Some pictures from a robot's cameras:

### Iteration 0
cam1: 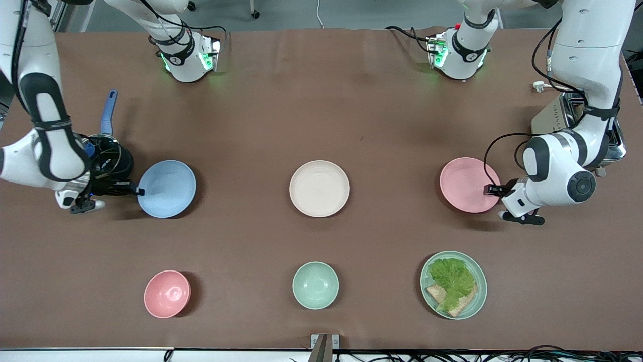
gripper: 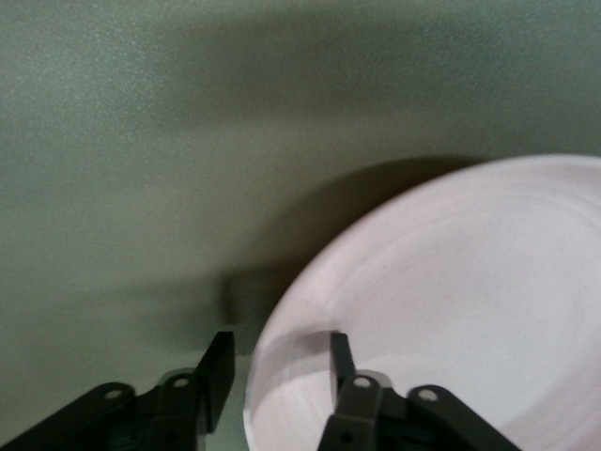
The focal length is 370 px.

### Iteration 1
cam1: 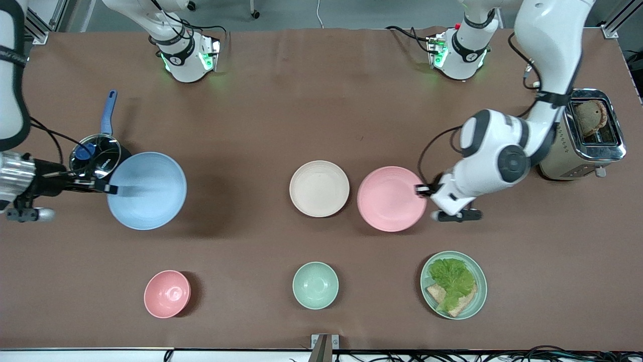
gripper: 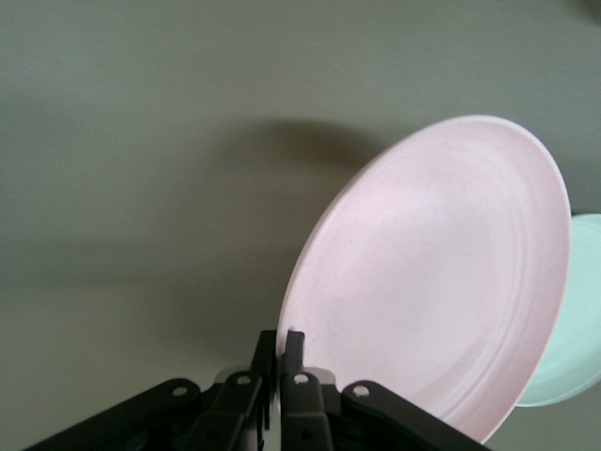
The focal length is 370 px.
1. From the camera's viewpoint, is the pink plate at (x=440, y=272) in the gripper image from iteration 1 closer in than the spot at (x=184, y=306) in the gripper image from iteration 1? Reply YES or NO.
YES.

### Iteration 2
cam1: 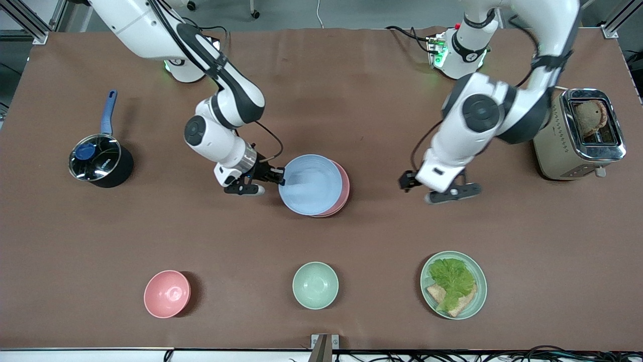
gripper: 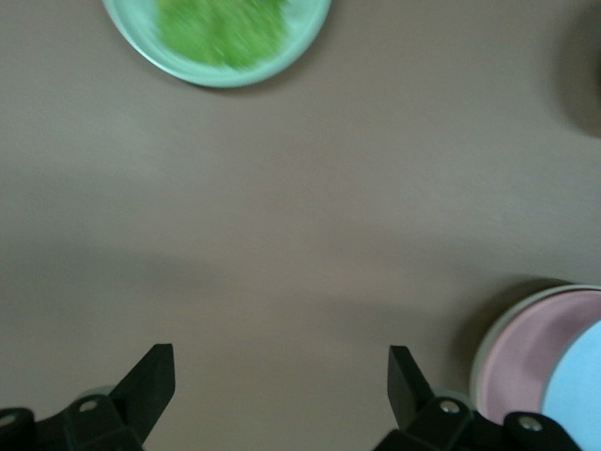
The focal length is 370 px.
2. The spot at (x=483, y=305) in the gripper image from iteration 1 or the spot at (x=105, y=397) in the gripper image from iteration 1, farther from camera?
The spot at (x=105, y=397) in the gripper image from iteration 1.
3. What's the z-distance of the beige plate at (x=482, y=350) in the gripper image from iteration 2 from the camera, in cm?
36.3 centimetres.
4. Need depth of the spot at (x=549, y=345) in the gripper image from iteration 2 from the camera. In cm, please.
33.8 centimetres.
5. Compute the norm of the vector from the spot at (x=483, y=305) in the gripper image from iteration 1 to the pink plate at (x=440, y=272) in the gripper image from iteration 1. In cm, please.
3.9 centimetres.
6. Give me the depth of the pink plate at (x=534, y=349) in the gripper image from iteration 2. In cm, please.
33.9 centimetres.
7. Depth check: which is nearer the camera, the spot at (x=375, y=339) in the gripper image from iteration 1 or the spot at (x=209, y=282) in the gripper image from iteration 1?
The spot at (x=375, y=339) in the gripper image from iteration 1.
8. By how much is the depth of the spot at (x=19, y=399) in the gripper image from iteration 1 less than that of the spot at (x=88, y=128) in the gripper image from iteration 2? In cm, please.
6.6 centimetres.
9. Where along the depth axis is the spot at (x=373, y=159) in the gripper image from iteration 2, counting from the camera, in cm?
35.1 centimetres.
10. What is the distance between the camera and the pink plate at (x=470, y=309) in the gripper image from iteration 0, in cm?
15.5 centimetres.
